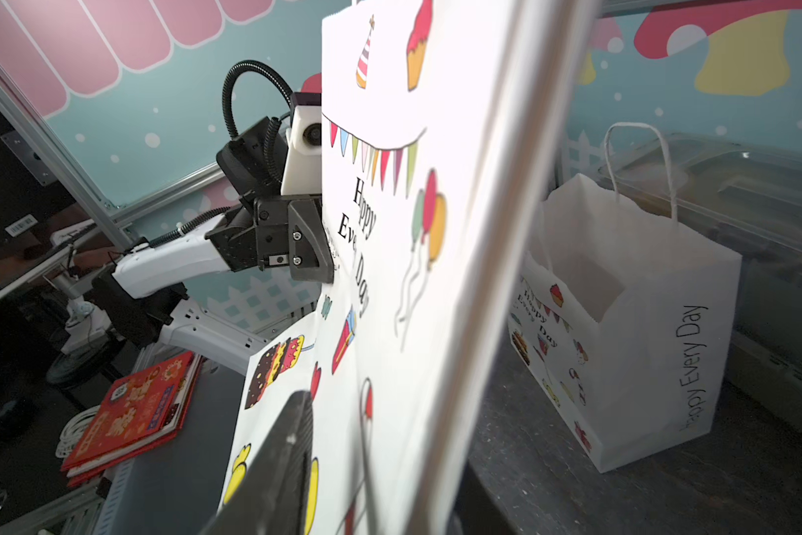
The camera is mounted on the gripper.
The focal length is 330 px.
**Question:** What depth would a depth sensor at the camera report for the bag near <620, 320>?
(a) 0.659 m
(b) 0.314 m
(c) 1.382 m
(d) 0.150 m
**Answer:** (b)

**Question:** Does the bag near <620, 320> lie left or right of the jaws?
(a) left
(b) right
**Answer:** (b)

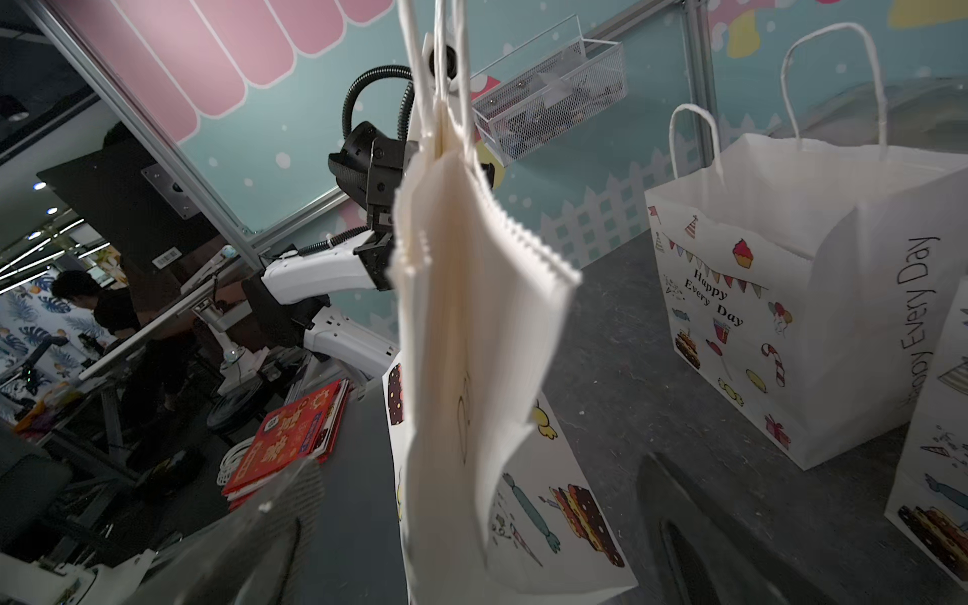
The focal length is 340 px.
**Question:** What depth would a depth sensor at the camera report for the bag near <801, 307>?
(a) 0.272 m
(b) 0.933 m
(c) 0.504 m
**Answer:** (a)

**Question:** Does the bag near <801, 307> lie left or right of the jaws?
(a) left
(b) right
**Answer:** (b)

